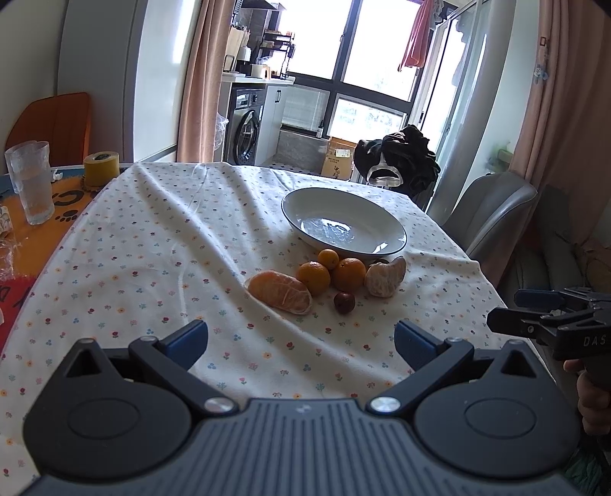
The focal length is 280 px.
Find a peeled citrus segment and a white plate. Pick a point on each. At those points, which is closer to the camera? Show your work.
Peeled citrus segment: at (278, 290), depth ≈ 30.9 cm
White plate: at (342, 221), depth ≈ 49.3 cm
Comparison: 30.9 < 49.3
Answer: peeled citrus segment
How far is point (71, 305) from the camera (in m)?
0.229
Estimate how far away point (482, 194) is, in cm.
116.2
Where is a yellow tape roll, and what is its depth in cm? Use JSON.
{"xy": [102, 164], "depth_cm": 43.3}
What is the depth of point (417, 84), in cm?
223.5
